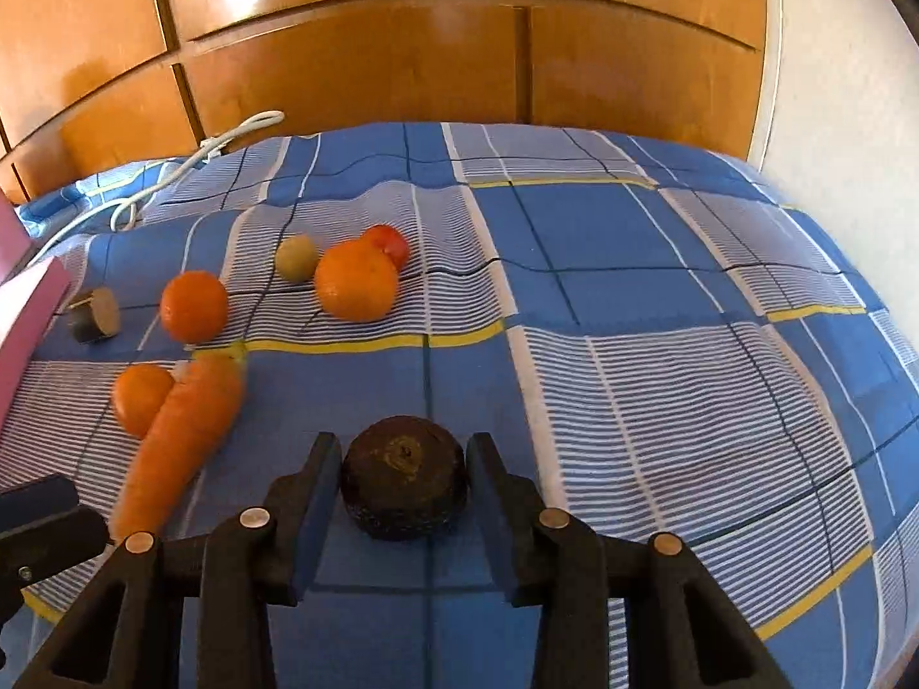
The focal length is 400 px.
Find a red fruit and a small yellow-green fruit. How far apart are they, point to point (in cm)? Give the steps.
Red fruit: pixel (384, 238), depth ≈ 19.9 cm
Small yellow-green fruit: pixel (295, 256), depth ≈ 21.5 cm
Offset across the image ≈ 5.2 cm
Depth offset = 21.5 - 19.9 = 1.6 cm
Straight-line distance = √(offset across the image² + depth offset²) = √(5.2² + 1.6²) = 5.4 cm
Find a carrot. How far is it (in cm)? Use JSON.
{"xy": [203, 403], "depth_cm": 13.8}
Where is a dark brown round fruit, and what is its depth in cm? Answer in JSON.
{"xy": [402, 476], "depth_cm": 10.1}
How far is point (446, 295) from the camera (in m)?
0.198
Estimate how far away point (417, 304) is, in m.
0.195
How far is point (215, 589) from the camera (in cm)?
5.5
